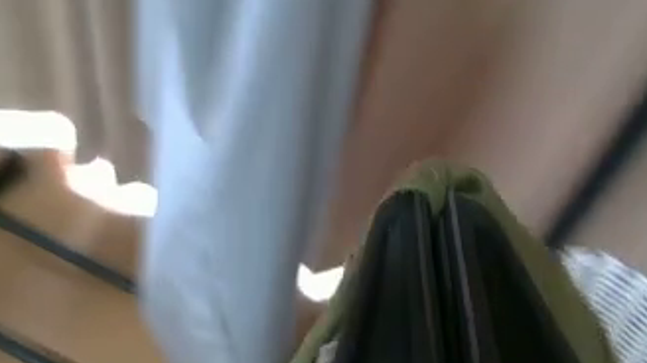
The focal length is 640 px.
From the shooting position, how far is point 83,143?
908 millimetres

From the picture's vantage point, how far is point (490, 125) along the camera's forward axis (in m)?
0.687

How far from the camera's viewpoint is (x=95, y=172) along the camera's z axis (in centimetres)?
94.4

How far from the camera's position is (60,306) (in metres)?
0.871

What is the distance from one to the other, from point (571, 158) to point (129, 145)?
0.562 m

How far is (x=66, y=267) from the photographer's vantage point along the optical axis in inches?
35.75

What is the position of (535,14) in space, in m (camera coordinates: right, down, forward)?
(0.195, -0.152, 0.583)

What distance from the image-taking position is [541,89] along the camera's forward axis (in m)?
0.630

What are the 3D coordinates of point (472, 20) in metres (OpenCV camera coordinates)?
(0.144, -0.152, 0.616)

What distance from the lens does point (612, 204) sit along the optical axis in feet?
2.289

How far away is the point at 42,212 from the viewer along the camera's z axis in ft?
3.127

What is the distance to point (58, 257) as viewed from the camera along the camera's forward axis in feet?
3.001

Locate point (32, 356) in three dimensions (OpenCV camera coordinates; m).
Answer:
(-0.364, 0.222, 0.824)
